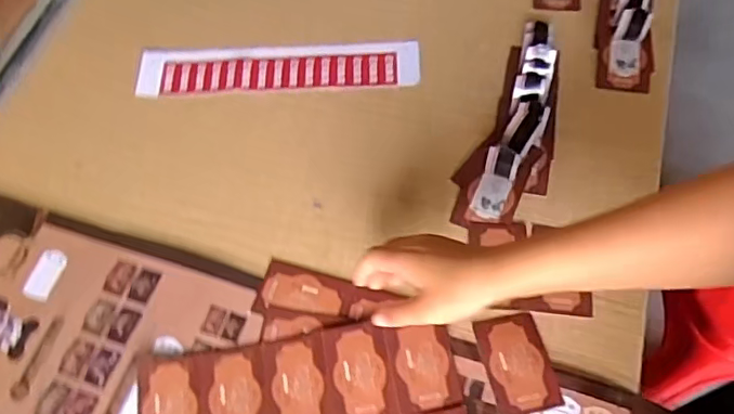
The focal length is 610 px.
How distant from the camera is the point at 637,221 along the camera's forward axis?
0.370m

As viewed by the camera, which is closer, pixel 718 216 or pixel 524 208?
pixel 718 216

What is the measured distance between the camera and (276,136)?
646 mm

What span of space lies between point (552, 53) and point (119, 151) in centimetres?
46.7

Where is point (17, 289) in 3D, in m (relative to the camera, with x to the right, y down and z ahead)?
(-0.337, 0.080, 0.587)

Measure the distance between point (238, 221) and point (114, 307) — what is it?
0.458ft

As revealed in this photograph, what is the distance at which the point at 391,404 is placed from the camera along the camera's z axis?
50.9cm

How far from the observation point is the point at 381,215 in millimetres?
596

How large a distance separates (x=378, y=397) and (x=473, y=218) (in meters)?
0.190

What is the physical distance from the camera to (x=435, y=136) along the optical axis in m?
0.638

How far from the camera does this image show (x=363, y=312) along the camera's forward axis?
549mm

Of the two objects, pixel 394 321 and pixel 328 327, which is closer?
pixel 394 321

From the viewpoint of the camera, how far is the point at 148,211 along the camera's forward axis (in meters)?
0.615

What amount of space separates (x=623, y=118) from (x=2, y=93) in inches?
28.10

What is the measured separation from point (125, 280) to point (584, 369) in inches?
16.86

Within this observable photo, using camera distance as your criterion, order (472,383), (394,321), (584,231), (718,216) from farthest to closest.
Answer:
(472,383) → (394,321) → (584,231) → (718,216)

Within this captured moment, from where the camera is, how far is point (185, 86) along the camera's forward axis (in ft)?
2.273

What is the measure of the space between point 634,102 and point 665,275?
0.326 meters

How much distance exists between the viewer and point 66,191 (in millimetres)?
630

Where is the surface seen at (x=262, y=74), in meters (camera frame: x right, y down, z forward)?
(-0.121, -0.153, 0.702)

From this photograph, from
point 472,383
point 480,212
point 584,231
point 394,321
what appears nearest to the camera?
point 584,231

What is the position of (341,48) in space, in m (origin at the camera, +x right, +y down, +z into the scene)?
(-0.029, -0.182, 0.696)

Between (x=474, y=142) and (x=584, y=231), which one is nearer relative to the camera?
(x=584, y=231)
